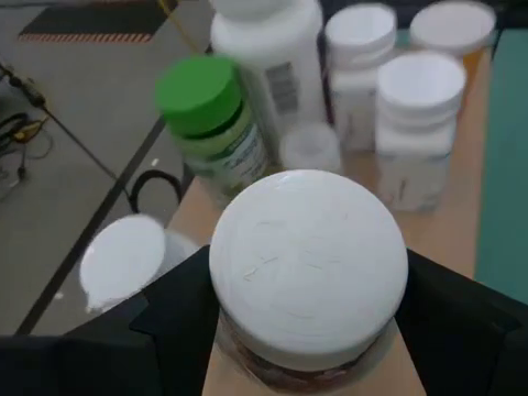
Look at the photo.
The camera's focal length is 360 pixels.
Does the width of the white cap near <309, 268> exceed 1.2 inches? Yes or no?
Answer: Yes.
Does the width of the small white bottle near <421, 77> exceed 3 inches? Yes or no?
Answer: No.
Which sits closer to the camera, the small white bottle near <421, 77> or the white cap near <309, 268>, in this frame?
Answer: white cap
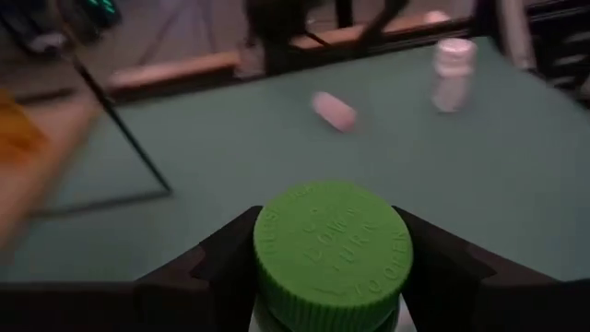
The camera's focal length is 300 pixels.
Does the width of the white bottle near <455, 50> exceed 0.92 inches? Yes or no?
Answer: Yes.
